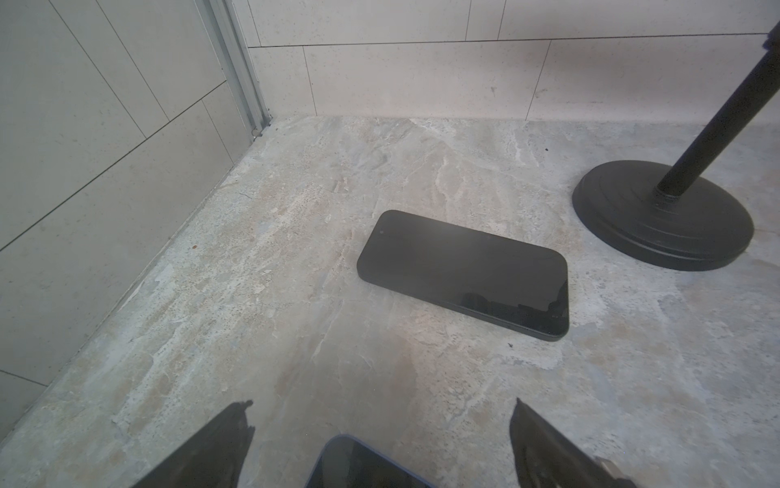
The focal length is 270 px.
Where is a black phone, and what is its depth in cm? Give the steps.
Position in the image: (497, 278)
Opposite edges: (369, 238), (567, 301)
Size in the image = sqrt((567 - 369)^2 + (301 - 238)^2) = 208 px
Physical size ≈ 14.6 cm
Distance = focal length * physical size / size in the image = 270 * 14.6 / 208 = 19.0 cm
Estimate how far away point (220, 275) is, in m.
0.217
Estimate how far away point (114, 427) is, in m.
0.154
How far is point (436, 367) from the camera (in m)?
0.162
